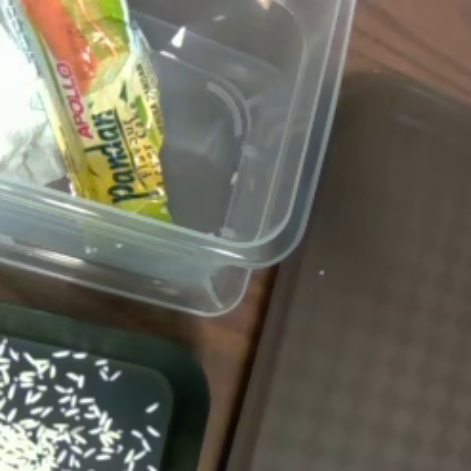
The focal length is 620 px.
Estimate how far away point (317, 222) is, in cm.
33.0
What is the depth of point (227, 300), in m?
0.306
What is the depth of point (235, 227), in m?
0.310
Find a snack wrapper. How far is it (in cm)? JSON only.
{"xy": [86, 44], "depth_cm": 26.2}
